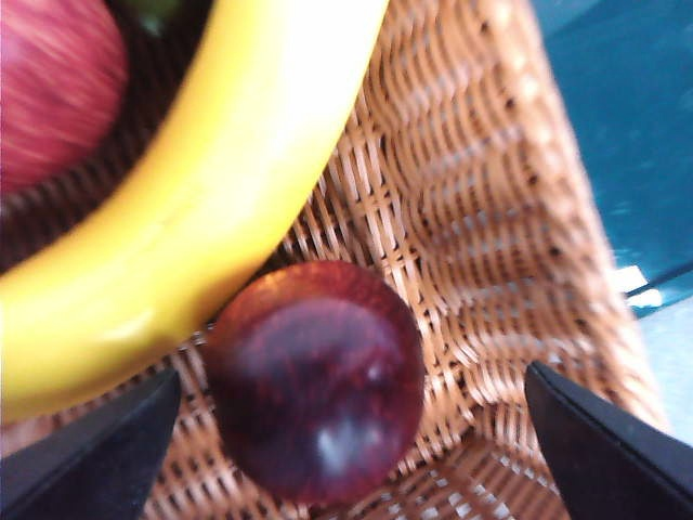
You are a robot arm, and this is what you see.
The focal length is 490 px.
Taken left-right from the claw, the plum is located 1.0 centimetres left.
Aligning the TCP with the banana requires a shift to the left.
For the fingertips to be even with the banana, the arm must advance 1.1 centimetres.
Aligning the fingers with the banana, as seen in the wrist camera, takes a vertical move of 3.9 centimetres up.
